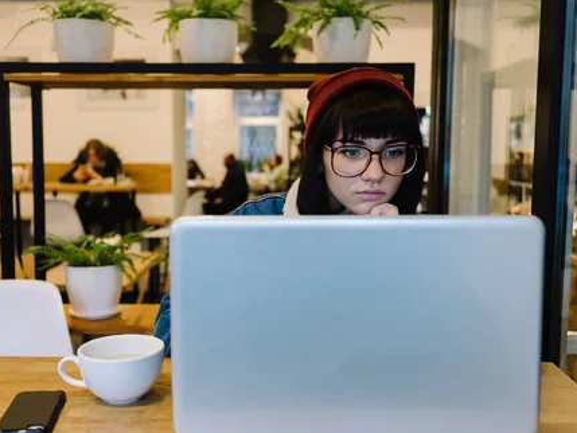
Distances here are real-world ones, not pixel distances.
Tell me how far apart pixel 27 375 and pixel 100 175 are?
486 centimetres

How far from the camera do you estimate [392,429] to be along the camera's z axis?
2.72 feet

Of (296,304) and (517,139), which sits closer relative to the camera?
(296,304)

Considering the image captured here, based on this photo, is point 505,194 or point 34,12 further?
point 34,12

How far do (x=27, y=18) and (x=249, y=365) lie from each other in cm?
631

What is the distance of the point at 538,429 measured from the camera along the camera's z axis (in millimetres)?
922

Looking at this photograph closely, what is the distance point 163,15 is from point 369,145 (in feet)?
3.95

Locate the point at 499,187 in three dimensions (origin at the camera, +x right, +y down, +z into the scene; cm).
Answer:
(68, -9, 216)

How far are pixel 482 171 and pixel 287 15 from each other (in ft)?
16.2

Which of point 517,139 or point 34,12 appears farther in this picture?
point 34,12

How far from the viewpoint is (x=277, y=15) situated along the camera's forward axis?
6749 mm

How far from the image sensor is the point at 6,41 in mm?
6259

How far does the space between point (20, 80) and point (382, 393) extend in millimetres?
1831

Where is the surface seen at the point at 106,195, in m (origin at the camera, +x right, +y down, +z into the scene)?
(-1.60, -0.18, 5.78)

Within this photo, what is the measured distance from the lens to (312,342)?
2.65 feet

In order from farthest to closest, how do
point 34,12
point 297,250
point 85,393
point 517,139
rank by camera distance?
point 34,12, point 517,139, point 85,393, point 297,250

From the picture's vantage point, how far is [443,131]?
241 centimetres

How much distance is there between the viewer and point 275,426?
2.71ft

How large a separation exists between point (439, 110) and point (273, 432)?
180 centimetres

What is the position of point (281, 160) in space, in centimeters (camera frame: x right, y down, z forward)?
(-9, -73, 865)

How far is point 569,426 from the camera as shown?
3.21 ft

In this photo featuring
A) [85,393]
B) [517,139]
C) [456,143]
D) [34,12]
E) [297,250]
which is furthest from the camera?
[34,12]

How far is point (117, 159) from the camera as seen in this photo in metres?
5.96
